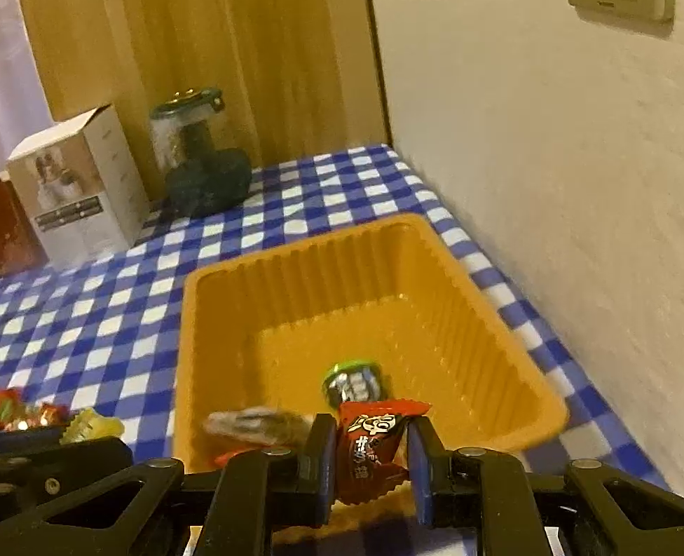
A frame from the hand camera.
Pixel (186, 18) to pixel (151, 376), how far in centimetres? About 51.9 centimetres apart.
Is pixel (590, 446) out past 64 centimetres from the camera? nope
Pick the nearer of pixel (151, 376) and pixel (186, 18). Pixel (151, 376), it seems.
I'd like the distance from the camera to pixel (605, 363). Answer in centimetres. Around 32.9 centimetres.
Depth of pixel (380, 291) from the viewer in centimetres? I'd say 47.6 centimetres.
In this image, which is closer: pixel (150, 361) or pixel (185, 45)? Pretty sure it's pixel (150, 361).
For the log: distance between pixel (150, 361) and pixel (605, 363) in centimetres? Somewhere around 39.1 centimetres.
